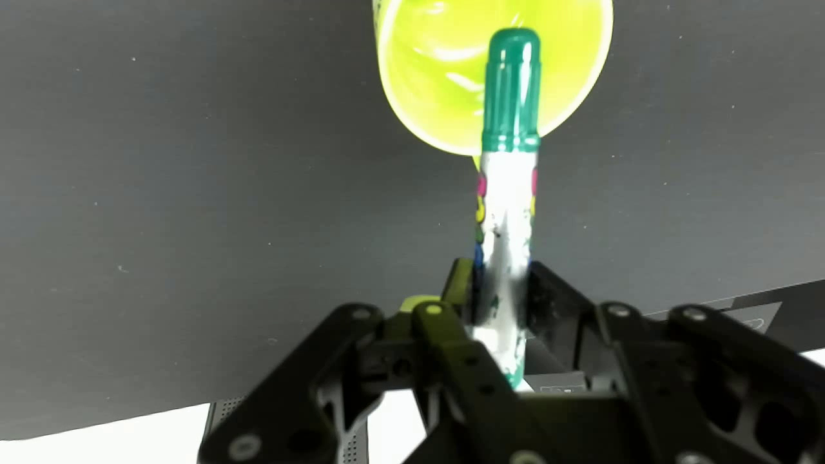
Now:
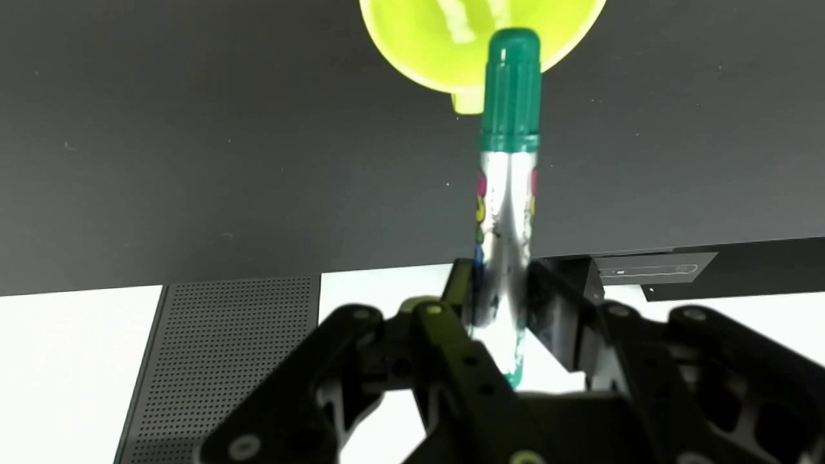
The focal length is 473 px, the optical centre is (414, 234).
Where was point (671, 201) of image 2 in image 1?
[719, 246]
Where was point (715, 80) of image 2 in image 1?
[735, 118]
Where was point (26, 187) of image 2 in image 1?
[81, 312]
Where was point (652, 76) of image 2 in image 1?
[670, 123]
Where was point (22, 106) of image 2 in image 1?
[81, 232]
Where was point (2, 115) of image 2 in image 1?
[63, 244]
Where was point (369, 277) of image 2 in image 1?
hidden
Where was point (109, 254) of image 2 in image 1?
[158, 372]
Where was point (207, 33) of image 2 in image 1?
[245, 143]
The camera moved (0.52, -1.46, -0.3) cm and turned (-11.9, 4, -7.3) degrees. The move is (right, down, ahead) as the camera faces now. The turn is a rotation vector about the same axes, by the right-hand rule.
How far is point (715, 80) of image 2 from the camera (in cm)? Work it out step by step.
Match in image 1: (735, 118)
Lens distortion: small
Corrected for the turn = (735, 118) rotated by (11.9, -4, 7.3) degrees = (726, 57)
Shift in y = 57 - 80 = -23 px
Pixels from centre = 57 - 234 = -177 px
Depth = (focal length * move down - pixels from centre * move ahead) / shift = (473 * (-1.46) - (-177) * (-0.3)) / (-23) = (-690.58 - 53.1) / (-23) = -743.68 / (-23) = 32.3 cm
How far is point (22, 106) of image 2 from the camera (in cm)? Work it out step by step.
Match in image 1: (81, 232)
Lens distortion: small
Corrected for the turn = (81, 232) rotated by (11.9, -4, 7.3) degrees = (26, 81)
Shift in y = 81 - 106 = -25 px
Pixels from centre = 81 - 234 = -153 px
Depth = (focal length * move down - pixels from centre * move ahead) / shift = (473 * (-1.46) - (-153) * (-0.3)) / (-25) = (-690.58 - 45.9) / (-25) = -736.48 / (-25) = 29.5 cm
